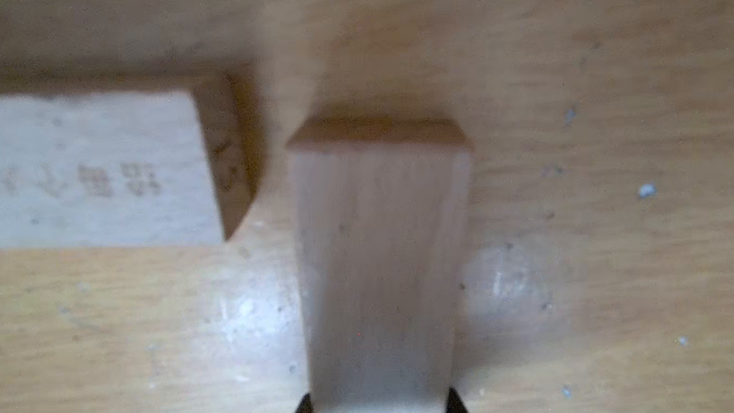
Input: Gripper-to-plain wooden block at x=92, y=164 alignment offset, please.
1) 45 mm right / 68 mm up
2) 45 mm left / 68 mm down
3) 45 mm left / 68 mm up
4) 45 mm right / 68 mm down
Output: 3) 45 mm left / 68 mm up
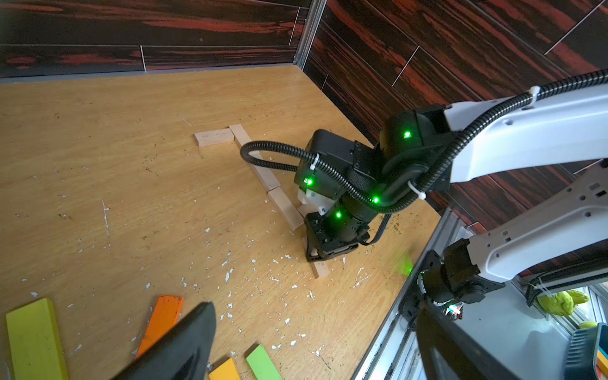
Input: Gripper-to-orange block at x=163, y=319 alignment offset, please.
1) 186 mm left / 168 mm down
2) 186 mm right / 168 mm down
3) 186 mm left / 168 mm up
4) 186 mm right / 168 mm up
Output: 1) 186 mm left / 168 mm down
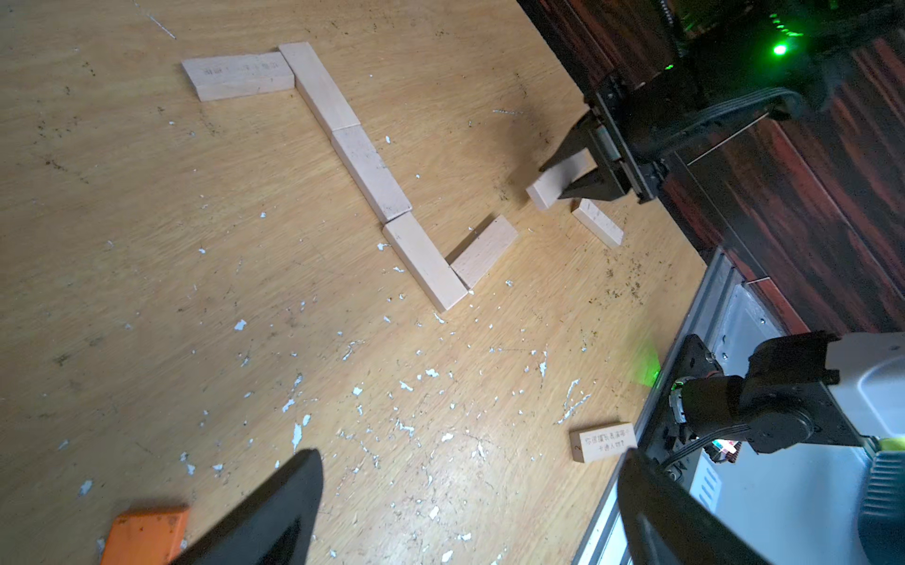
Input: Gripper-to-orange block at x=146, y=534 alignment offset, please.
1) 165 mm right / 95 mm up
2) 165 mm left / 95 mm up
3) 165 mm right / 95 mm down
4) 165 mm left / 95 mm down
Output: 4) 165 mm left / 95 mm down
